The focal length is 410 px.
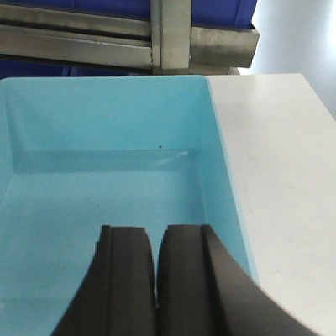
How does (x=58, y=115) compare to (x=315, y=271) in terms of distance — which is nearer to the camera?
(x=315, y=271)

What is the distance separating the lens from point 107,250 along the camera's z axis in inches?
3.88

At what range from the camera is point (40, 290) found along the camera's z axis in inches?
14.62

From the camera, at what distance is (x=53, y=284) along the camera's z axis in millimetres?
376

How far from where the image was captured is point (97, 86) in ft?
1.51

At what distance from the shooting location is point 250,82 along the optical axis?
67.8cm

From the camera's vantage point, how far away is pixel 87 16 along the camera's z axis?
2.126 ft

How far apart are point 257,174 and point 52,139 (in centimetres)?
25.2

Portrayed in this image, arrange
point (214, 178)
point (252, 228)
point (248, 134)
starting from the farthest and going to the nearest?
point (248, 134) > point (252, 228) > point (214, 178)

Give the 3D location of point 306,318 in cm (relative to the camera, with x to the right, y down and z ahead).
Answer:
(11.7, 12.7, 36.4)

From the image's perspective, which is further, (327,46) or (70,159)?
(327,46)

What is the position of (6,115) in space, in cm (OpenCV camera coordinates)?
(-18.4, -6.0, 46.8)

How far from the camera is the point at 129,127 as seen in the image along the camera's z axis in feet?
1.62

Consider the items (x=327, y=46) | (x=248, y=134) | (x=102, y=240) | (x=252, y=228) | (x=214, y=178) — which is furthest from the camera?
(x=327, y=46)

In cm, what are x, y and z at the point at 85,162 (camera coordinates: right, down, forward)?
(-10.0, -0.7, 49.9)

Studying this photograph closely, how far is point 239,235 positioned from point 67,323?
0.22 meters

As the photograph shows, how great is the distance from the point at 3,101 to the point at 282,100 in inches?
15.65

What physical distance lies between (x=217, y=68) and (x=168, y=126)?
10.87 inches

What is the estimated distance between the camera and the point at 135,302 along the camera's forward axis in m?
0.08

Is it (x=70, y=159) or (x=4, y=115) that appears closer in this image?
(x=4, y=115)

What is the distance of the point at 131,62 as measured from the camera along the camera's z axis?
669mm

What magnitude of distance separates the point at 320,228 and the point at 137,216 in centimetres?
19.0
